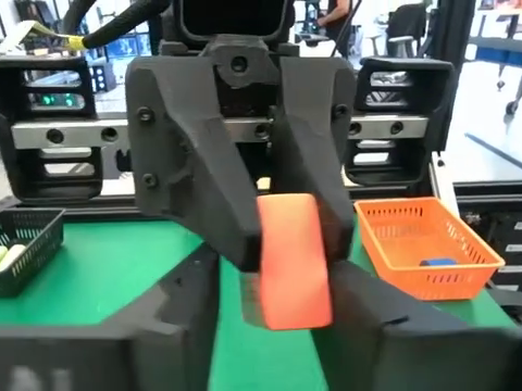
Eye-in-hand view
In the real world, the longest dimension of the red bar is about 3.1 centimeters.
